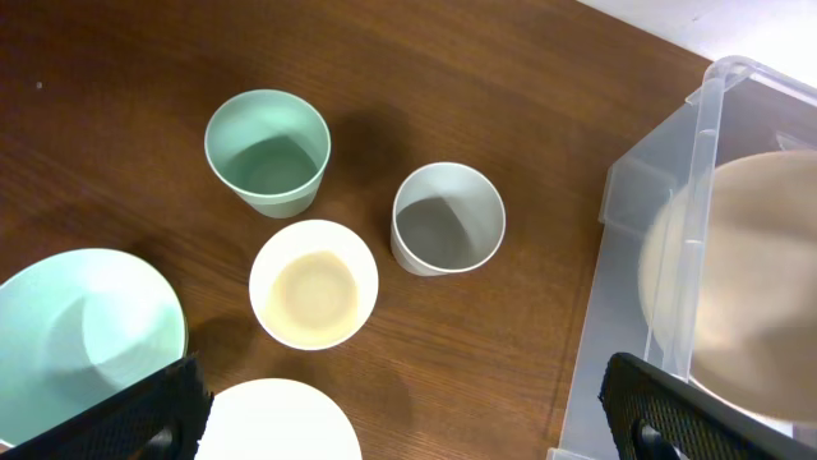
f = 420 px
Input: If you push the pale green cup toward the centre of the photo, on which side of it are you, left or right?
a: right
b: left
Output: b
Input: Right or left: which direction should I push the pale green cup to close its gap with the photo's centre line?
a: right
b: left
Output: a
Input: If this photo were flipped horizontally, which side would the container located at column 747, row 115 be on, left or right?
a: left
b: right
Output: a
